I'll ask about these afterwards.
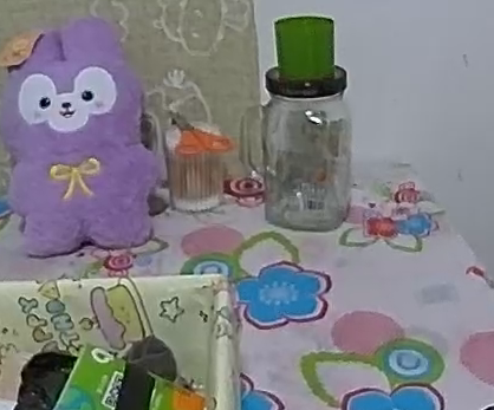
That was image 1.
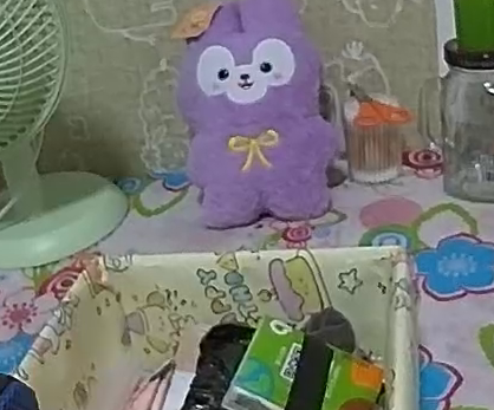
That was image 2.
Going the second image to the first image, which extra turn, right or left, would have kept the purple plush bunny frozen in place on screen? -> left
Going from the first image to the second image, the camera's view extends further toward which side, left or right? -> left
